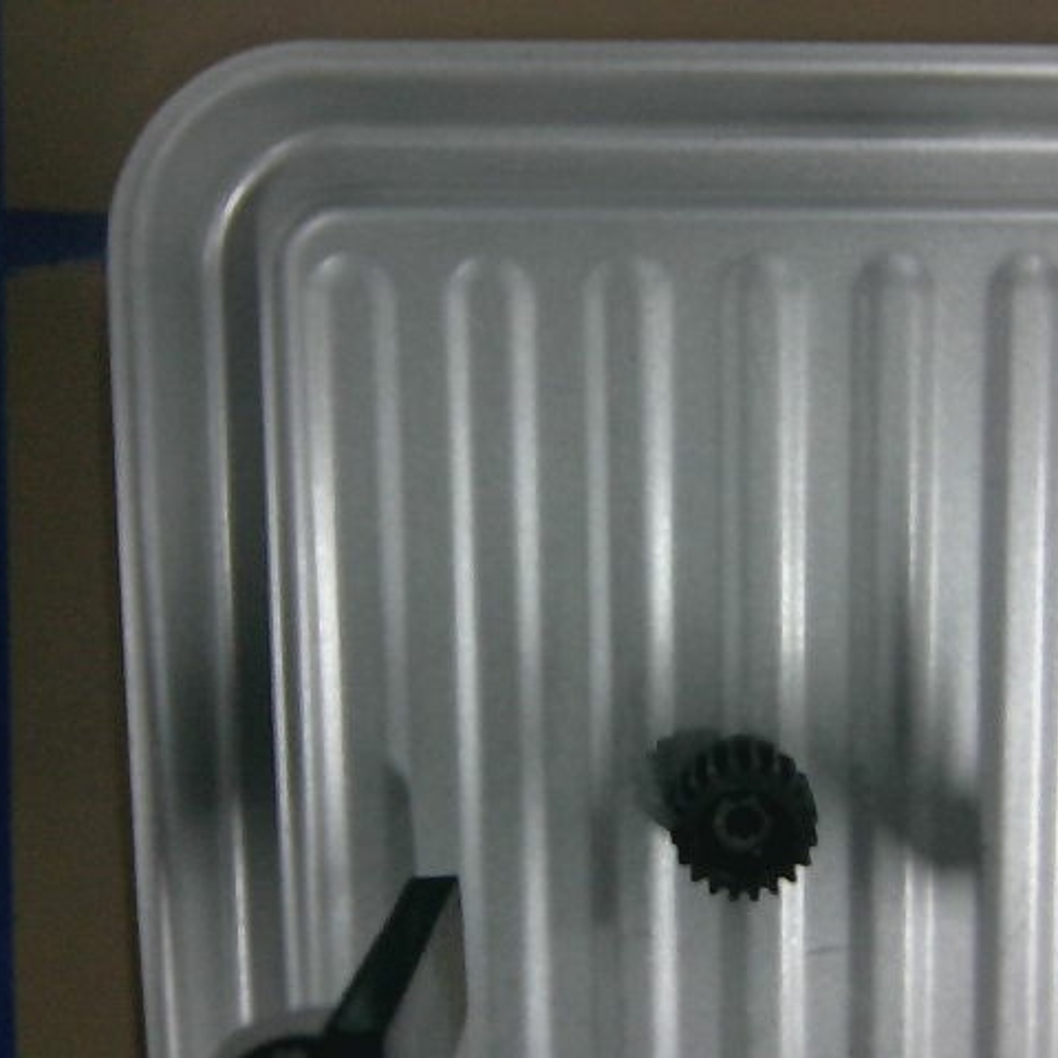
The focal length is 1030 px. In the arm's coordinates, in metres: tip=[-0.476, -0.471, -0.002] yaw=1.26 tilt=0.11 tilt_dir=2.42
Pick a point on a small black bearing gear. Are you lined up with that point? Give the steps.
Small black bearing gear: at (737, 818)
Where the gripper would land: (755, 892)
Error right in the image ≈ -0.003 m
Error up in the image ≈ 0.015 m
Image right, in the arm's axes = (cos(yaw), sin(yaw)) = (cos(1.26), sin(1.26)) = (0.306, 0.952)
Image up, in the arm's axes = (-sin(yaw), cos(yaw)) = (-0.952, 0.306)
Move = error right × image right + error up × image up = -0.003 × (0.306, 0.952) + 0.015 × (-0.952, 0.306) = (-0.015, 0.002) m
Goal = tip + move = (-0.476, -0.471) + (-0.015, 0.002) = (-0.491, -0.469) m
Distance to move = √((-0.015)² + 0.002²) = 0.015 m
Lined up (within 0.02 m)? 0.015 < 0.02, so yes
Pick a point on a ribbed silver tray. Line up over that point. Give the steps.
Ribbed silver tray: at (181, 441)
Where the gripper would land: (755, 892)
Error right in the image ≈ -0.083 m
Error up in the image ≈ 0.072 m
Image right, in the arm's axes = (cos(yaw), sin(yaw)) = (cos(1.26), sin(1.26)) = (0.306, 0.952)
Image up, in the arm's axes = (-sin(yaw), cos(yaw)) = (-0.952, 0.306)
Move = error right × image right + error up × image up = -0.083 × (0.306, 0.952) + 0.072 × (-0.952, 0.306) = (-0.094, -0.057) m
Goal = tip + move = (-0.476, -0.471) + (-0.094, -0.057) = (-0.570, -0.528) m
Distance to move = √((-0.094)² + (-0.057)²) = 0.110 m
Lined up before the move (within 0.02 m)? 0.110 ≥ 0.02, so no
